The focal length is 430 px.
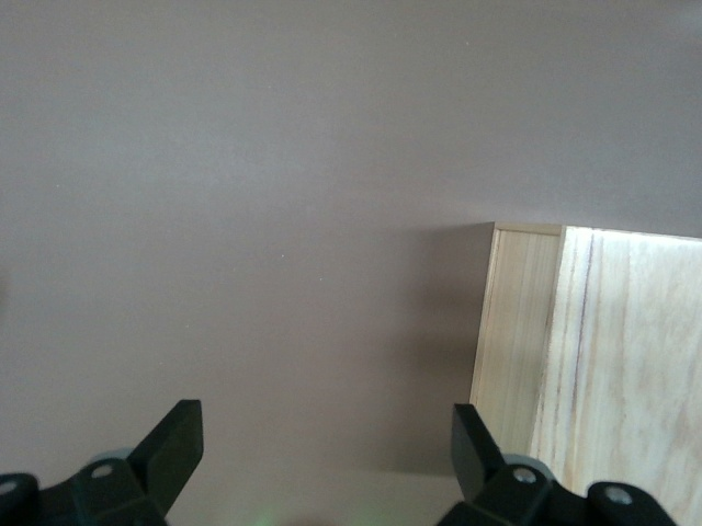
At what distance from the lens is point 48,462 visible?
0.657 m

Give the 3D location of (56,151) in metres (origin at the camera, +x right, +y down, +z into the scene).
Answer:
(-0.428, -0.167, 0.605)

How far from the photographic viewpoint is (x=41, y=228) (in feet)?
2.023

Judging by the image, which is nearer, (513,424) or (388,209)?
(513,424)

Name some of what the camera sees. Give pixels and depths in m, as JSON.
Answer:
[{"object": "box", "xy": [598, 351], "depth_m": 0.435}]

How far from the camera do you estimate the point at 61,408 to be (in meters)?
0.648

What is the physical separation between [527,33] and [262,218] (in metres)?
0.462

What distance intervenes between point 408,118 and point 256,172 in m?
0.233

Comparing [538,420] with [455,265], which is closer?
[538,420]

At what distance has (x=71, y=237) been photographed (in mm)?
619

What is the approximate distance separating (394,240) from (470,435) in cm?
51.1

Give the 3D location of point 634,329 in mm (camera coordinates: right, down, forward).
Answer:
(287, 63, 432)

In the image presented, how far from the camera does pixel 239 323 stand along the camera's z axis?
639mm

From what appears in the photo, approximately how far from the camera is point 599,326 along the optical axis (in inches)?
16.99

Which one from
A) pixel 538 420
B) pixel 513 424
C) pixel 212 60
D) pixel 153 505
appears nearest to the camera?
pixel 153 505

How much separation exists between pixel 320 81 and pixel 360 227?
214 millimetres

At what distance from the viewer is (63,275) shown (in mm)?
625

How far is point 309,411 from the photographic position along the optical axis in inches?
25.87
